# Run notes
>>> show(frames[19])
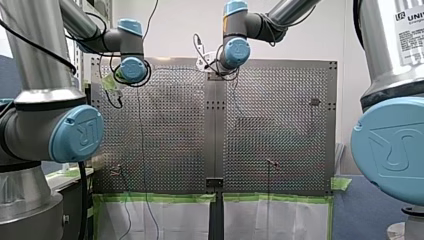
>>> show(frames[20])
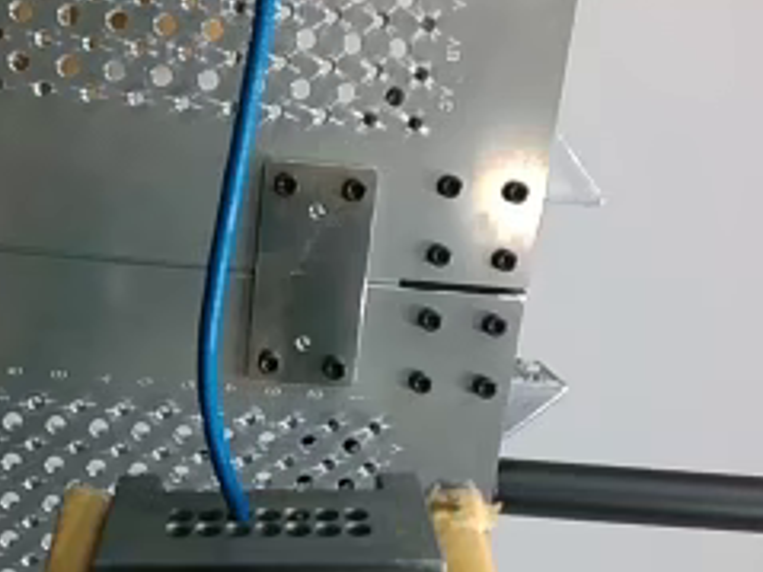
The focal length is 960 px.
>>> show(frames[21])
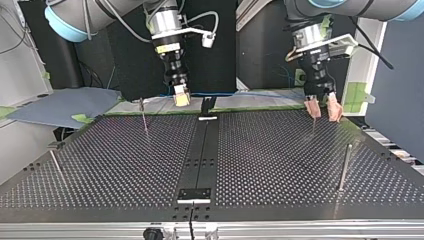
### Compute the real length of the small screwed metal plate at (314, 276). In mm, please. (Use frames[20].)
About 97 millimeters, I think.

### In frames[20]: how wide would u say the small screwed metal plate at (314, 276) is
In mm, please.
Best guess: 49 millimeters.

